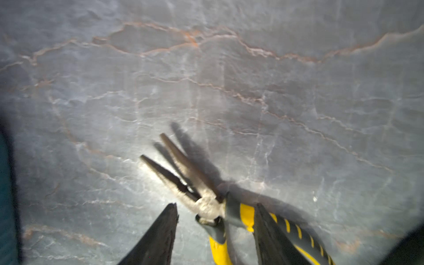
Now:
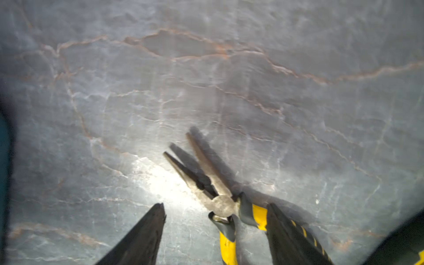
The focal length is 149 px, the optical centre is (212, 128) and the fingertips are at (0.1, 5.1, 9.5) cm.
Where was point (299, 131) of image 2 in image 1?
[287, 121]
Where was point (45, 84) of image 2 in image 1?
[29, 94]
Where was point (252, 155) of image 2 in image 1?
[236, 151]
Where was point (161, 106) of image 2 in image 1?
[137, 105]
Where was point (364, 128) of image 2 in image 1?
[365, 112]
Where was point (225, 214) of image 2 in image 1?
[211, 217]
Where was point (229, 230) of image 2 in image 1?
[218, 233]
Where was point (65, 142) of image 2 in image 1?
[55, 148]
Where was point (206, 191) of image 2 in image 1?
[189, 193]
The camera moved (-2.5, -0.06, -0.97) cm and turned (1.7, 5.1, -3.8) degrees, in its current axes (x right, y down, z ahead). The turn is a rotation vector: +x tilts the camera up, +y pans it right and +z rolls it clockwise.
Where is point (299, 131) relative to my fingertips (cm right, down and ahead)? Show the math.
Same point in image 1: (287, 121)
Lens distortion: small
Corrected for the turn = (287, 121) rotated by (-1.7, -5.1, 3.8) degrees = (271, 130)
Disparity in x = 271 − 299 = -28 px
Pixels from centre = 271 − 212 = 59 px
Depth = (focal length × move right − pixels from centre × move ahead) / disparity = (149 × (-2.5) − 59 × (-0.97)) / (-28) = (-372.5 − (-57.23)) / (-28) = -315.27 / (-28) = 11.3 cm
Right of the camera = (x − centre x) × depth / focal length = (299 − 212) × 11.3 / 149 = 6.6 cm
Down from the camera = (y − centre y) × depth / focal length = (131 − 128) × 11.3 / 149 = 0.2 cm
Offset = (right, down, depth) − fingertips = (6.6, 0.2, 11.3) − (0.1, 5.1, 9.5) = (6.5, -4.9, 1.8) cm
If I closed now, would that point be between the fingertips? no
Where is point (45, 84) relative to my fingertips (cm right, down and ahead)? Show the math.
Same point in image 1: (29, 94)
Lens distortion: small
Corrected for the turn = (29, 94) rotated by (-1.7, -5.1, 3.8) degrees = (-4, 81)
Disparity in x = -4 − 45 = -49 px
Pixels from centre = -4 − 212 = -216 px
Depth = (focal length × move right − pixels from centre × move ahead) / disparity = (149 × (-2.5) − (-216) × (-0.97)) / (-49) = (-372.5 − 209.52) / (-49) = -582.02 / (-49) = 11.9 cm
Right of the camera ≈ -13.5 cm
Down from the camera ≈ -3.3 cm
Offset = (right, down, depth) − fingertips = (-13.5, -3.3, 11.9) − (0.1, 5.1, 9.5) = (-13.6, -8.4, 2.4) cm
If I closed now, would that point be between the fingertips? no
